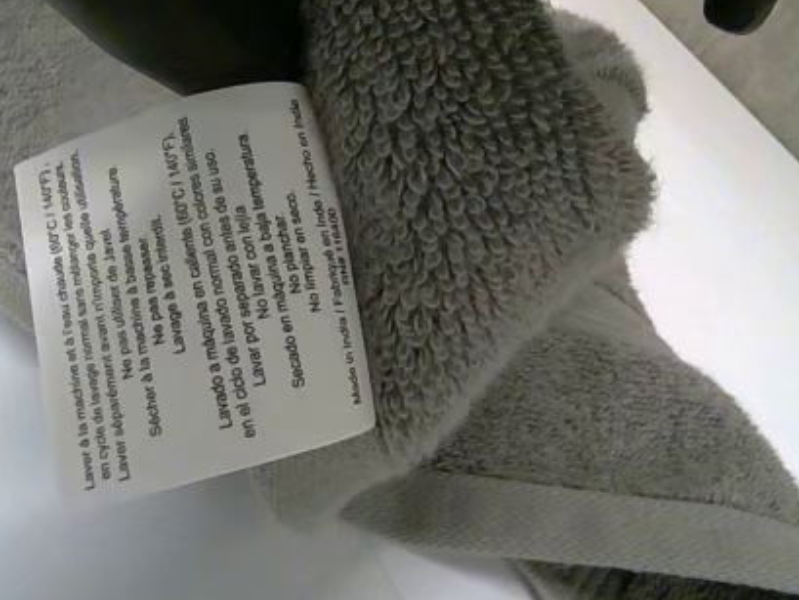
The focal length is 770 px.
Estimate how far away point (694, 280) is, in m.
0.43
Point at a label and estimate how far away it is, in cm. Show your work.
Pixel: (194, 290)
Opposite edges: (152, 109), (224, 471)
Apparent size = √((224 - 152)² + (471 - 109)²) = 369 px
True size ≈ 4.8 cm
Depth = focal length × true size / apparent size = 770 × 4.8 / 369 = 10.0 cm
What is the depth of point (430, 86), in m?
0.09
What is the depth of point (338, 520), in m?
0.18
